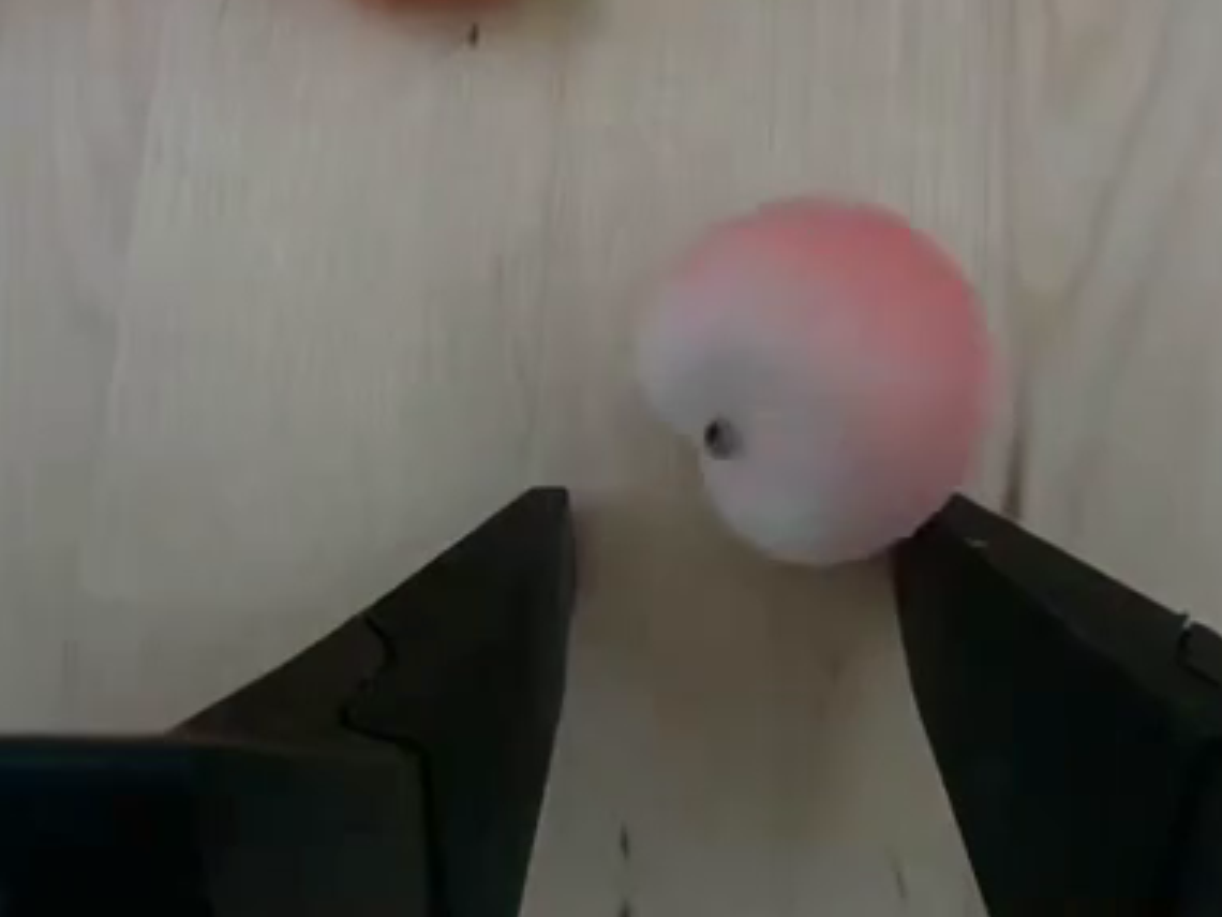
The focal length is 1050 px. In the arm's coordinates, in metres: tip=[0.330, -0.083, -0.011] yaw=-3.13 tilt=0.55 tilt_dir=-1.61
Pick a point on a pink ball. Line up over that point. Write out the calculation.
Pink ball: pixel (811, 342)
Spot straight below the gripper: (707, 536)
Error right in the picture: about 0.006 m
Error up in the picture: about 0.015 m
Picture right, in the arm's axes = (cos(yaw), sin(yaw)) = (cos(-3.13), sin(-3.13)) = (-1.000, -0.012)
Picture up, in the arm's axes = (-sin(yaw), cos(yaw)) = (0.012, -1.000)
Move = error right * picture right + error up * picture up = 0.006 * (-1.000, -0.012) + 0.015 * (0.012, -1.000) = (-0.006, -0.015) m
Target = tip + move = (0.330, -0.083) + (-0.006, -0.015) = (0.324, -0.098) m
Length of the move = sqrt((-0.006)^2 + (-0.015)^2) = 0.016 m
Lined up before the move (within 0.02 m)? 0.016 < 0.02, so yes
